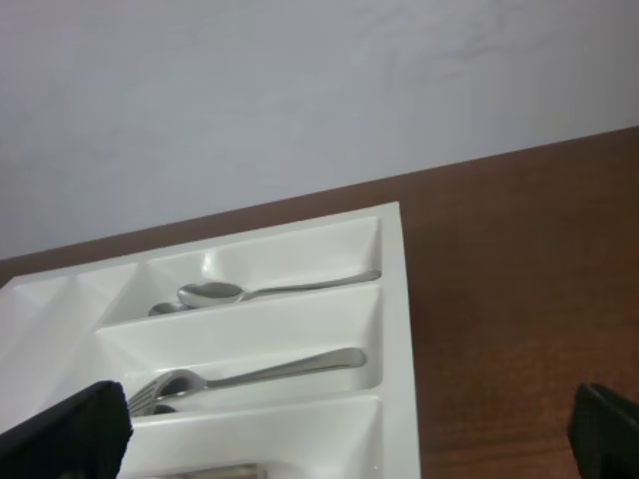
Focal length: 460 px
How far does the camera sit from the point at (514, 311), in cm? Answer in a sentence. From the lens, the point at (514, 311) is about 34.2cm away.
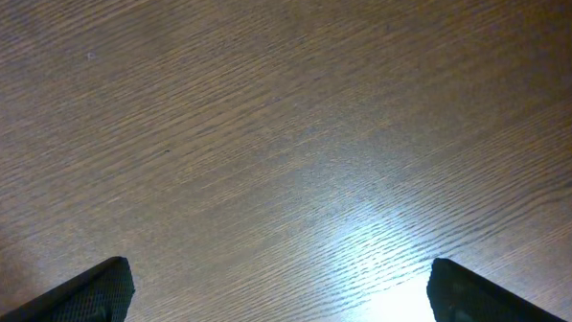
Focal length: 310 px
How far does the camera sit from the point at (537, 276), in cm? Answer in a sentence. From the lens, the point at (537, 276) is about 29.2cm away.
